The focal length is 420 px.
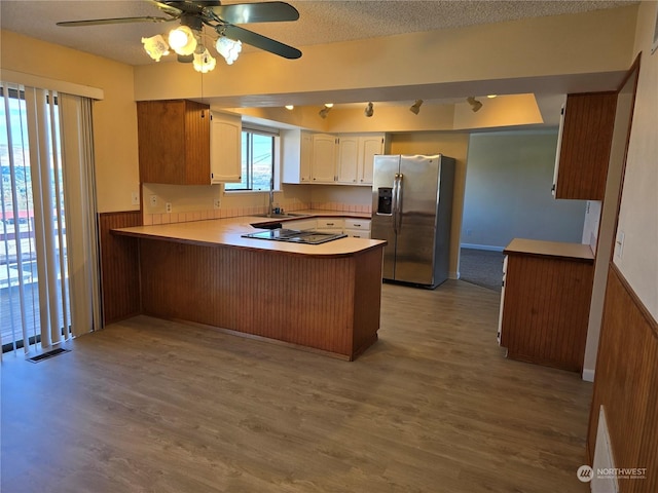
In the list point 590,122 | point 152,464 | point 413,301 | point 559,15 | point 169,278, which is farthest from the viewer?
point 413,301

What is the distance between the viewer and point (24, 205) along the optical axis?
10.1 ft

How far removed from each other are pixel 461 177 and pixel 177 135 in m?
3.79

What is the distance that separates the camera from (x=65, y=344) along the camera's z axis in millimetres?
3416

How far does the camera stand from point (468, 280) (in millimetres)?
6020

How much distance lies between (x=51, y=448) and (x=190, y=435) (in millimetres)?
677

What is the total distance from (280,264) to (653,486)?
9.11 ft

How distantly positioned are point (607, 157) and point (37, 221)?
4.14 metres

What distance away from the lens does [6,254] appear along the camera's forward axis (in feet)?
9.86

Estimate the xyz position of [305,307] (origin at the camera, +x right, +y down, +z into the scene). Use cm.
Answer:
(-19, 50, 343)

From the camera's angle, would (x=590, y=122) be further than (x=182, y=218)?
No

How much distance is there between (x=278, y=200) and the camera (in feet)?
20.2

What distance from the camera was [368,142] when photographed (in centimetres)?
613

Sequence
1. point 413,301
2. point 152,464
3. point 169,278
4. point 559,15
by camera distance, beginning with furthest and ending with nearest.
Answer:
1. point 413,301
2. point 169,278
3. point 559,15
4. point 152,464

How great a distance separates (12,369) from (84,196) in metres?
1.42

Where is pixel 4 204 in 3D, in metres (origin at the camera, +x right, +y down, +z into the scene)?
(-2.29, -0.29, 2.95)

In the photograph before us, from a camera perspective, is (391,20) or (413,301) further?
(413,301)

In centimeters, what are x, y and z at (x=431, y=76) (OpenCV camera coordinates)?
(67, -112, 274)

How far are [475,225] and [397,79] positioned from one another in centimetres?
643

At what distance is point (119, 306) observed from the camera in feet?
13.1

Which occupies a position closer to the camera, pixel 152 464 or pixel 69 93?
pixel 152 464

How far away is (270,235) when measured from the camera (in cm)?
369

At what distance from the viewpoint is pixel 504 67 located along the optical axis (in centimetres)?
256
